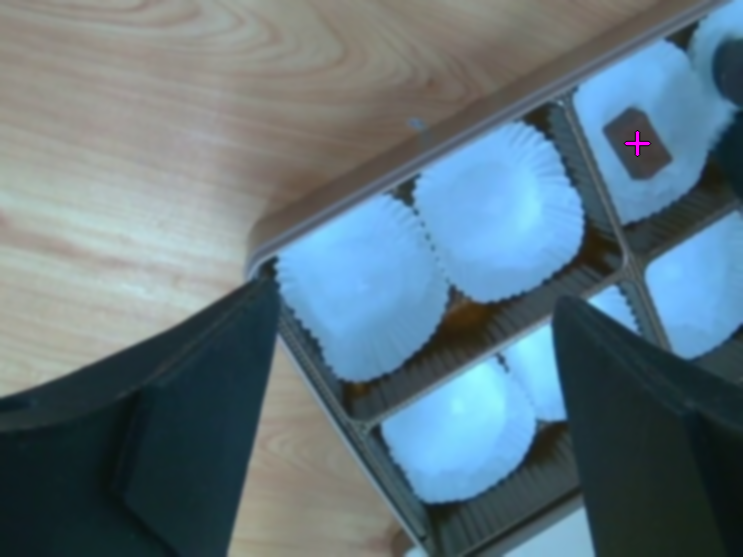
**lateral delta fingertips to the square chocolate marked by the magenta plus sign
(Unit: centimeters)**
11.3 cm to the right

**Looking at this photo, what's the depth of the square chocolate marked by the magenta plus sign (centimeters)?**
Approx. 31.8 cm

